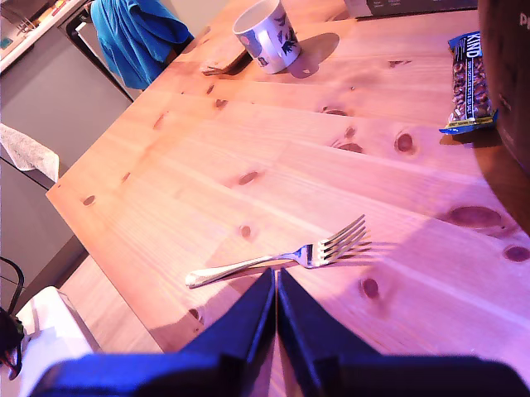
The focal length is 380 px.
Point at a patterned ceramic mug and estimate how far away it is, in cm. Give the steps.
Location: (267, 34)
Edges: (248, 51), (290, 23)
Size in the image = √((290 − 248)² + (51 − 23)²) = 50 px
Physical size ≈ 7.5 cm
Distance from the camera = focal length × physical size ÷ size in the image = 380 × 7.5 ÷ 50 = 57.0 cm
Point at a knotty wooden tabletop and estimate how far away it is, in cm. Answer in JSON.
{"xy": [208, 141], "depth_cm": 58.8}
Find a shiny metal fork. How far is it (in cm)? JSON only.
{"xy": [281, 257], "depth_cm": 36.7}
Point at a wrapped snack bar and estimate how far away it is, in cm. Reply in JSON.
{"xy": [471, 83], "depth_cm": 36.0}
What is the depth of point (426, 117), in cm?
38.5
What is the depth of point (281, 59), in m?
0.585
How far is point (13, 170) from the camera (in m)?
1.838
